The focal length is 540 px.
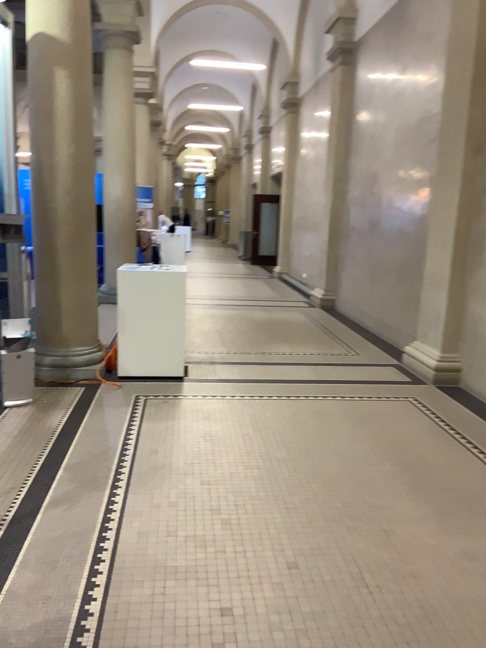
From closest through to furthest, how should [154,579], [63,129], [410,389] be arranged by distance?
[154,579] < [63,129] < [410,389]

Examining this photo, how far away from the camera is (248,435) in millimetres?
3758

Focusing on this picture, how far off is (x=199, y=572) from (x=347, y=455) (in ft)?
4.92

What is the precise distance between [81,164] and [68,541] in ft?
10.4

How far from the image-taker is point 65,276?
4.66m

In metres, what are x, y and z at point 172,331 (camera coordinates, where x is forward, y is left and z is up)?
(4.85, 0.63, -0.13)

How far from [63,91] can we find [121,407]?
2632 millimetres

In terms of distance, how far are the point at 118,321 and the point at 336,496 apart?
2644 millimetres

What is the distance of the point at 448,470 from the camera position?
3.32m

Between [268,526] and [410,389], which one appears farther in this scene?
[410,389]

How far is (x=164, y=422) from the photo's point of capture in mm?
3918

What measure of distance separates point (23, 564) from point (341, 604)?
1338mm

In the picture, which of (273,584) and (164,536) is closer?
(273,584)

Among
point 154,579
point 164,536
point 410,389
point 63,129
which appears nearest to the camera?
point 154,579

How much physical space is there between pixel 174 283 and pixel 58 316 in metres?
1.06

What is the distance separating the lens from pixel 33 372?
433 cm

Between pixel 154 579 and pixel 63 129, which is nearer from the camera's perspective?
pixel 154 579

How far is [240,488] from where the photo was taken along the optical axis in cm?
300

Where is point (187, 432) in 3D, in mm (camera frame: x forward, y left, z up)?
(3756, 383, -812)

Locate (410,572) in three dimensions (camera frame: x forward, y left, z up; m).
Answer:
(2.35, -0.74, -1.12)

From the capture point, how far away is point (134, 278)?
471 cm

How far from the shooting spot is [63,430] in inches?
145

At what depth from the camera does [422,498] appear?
2977 mm
